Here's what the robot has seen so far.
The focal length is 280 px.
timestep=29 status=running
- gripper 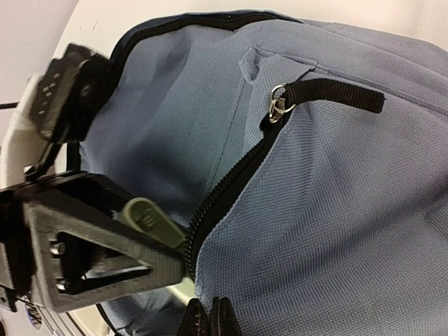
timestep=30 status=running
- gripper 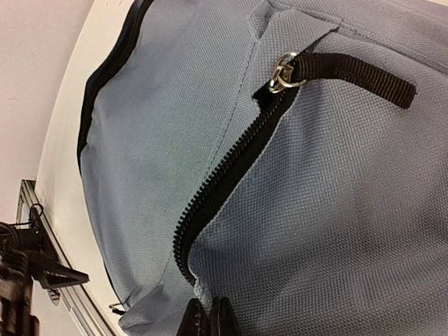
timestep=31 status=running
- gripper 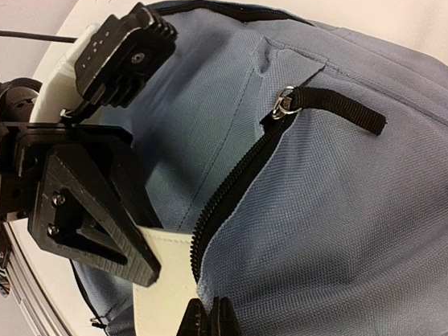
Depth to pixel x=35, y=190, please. 5.1 in
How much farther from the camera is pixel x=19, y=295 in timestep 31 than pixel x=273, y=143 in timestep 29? 11.0 in
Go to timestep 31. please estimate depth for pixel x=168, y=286 4.7 in
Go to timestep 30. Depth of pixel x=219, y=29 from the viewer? 6.2 in
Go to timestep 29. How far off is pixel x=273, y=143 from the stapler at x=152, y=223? 2.9 in
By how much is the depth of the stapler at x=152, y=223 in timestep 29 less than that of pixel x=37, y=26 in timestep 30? 13.0 in
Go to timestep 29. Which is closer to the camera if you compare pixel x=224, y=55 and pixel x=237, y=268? pixel x=237, y=268
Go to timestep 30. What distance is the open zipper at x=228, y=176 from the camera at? 5.0 in
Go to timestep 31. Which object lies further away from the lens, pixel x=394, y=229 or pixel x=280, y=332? pixel x=394, y=229
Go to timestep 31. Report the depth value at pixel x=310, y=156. 5.7 in
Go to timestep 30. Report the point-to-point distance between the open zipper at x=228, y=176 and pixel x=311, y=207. 1.6 in
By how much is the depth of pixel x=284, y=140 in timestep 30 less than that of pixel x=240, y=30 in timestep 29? 1.6 in
